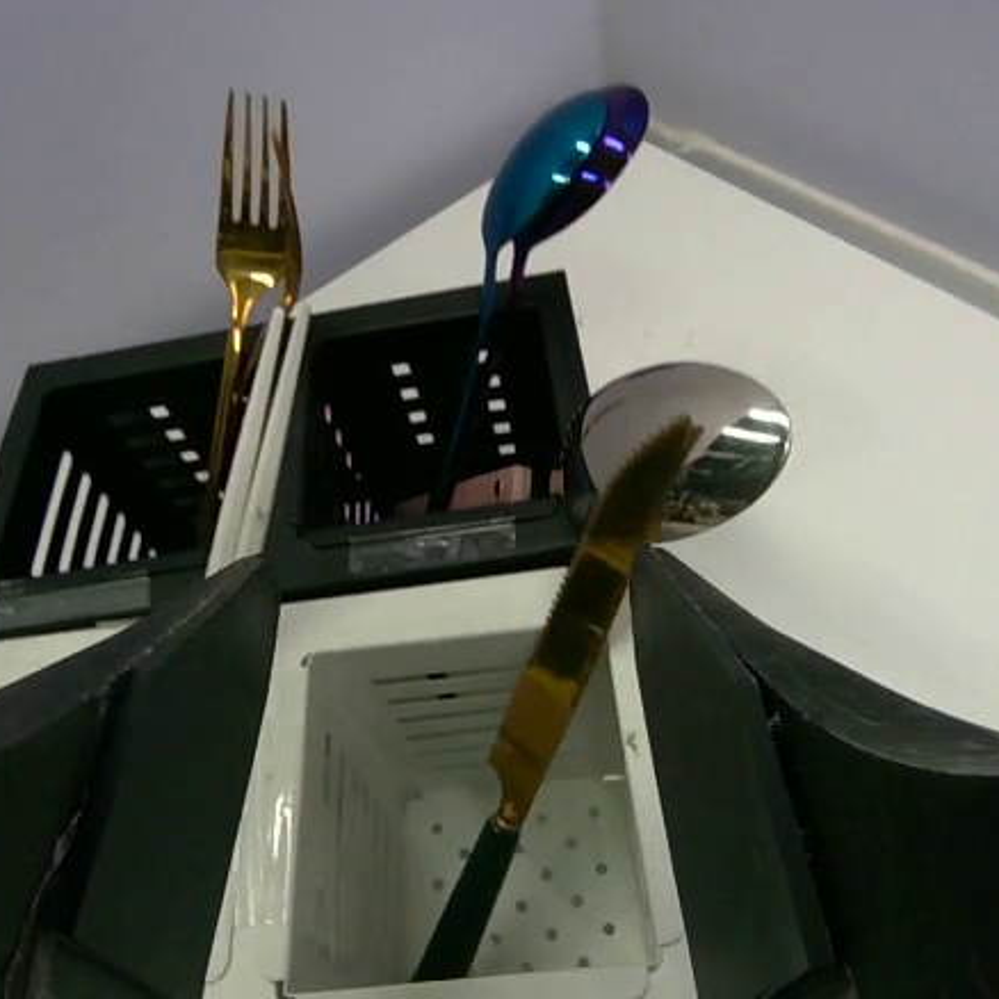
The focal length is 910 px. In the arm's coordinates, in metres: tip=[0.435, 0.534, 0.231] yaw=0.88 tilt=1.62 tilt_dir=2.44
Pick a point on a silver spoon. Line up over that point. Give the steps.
Silver spoon: pixel (740, 452)
Going straight down, the gripper lands at: (553, 910)
Gap right in the image ≈ 0.057 m
Gap up in the image ≈ 0.044 m
Image right, in the arm's axes = (cos(yaw), sin(yaw)) = (cos(0.88), sin(0.88)) = (0.637, 0.771)
Image up, in the arm's axes = (-sin(yaw), cos(yaw)) = (-0.771, 0.637)
Move = gap right × image right + gap up × image up = 0.057 × (0.637, 0.771) + 0.044 × (-0.771, 0.637) = (0.002, 0.072) m
New position = tip + move = (0.435, 0.534) + (0.002, 0.072) = (0.437, 0.606) m
Length of the move = √(0.002² + 0.072²) = 0.072 m
Lined up to begin with (within 0.02 m)? 0.072 ≥ 0.02, so no
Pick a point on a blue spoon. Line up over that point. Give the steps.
Blue spoon: pixel (573, 153)
Going straight down, the gripper lands at: (553, 910)
Gap right in the image ≈ 0.031 m
Gap up in the image ≈ 0.152 m
Image right, in the arm's axes = (cos(yaw), sin(yaw)) = (cos(0.88), sin(0.88)) = (0.637, 0.771)
Image up, in the arm's axes = (-sin(yaw), cos(yaw)) = (-0.771, 0.637)
Move = gap right × image right + gap up × image up = 0.031 × (0.637, 0.771) + 0.152 × (-0.771, 0.637) = (-0.097, 0.121) m
New position = tip + move = (0.435, 0.534) + (-0.097, 0.121) = (0.338, 0.655) m
Length of the move = √((-0.097)² + 0.121²) = 0.155 m
Lined up to begin with (within 0.02 m)? 0.155 ≥ 0.02, so no
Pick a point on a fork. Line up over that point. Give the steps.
Fork: pixel (258, 245)
Going straight down, the gripper lands at: (553, 910)
Gap right in the image ≈ -0.069 m
Gap up in the image ≈ 0.154 m
Image right, in the arm's axes = (cos(yaw), sin(yaw)) = (cos(0.88), sin(0.88)) = (0.637, 0.771)
Image up, in the arm's axes = (-sin(yaw), cos(yaw)) = (-0.771, 0.637)
Move = gap right × image right + gap up × image up = -0.069 × (0.637, 0.771) + 0.154 × (-0.771, 0.637) = (-0.163, 0.045) m
New position = tip + move = (0.435, 0.534) + (-0.163, 0.045) = (0.272, 0.579) m
Length of the move = √((-0.163)² + 0.045²) = 0.169 m
Lined up to begin with (within 0.02 m)? 0.169 ≥ 0.02, so no
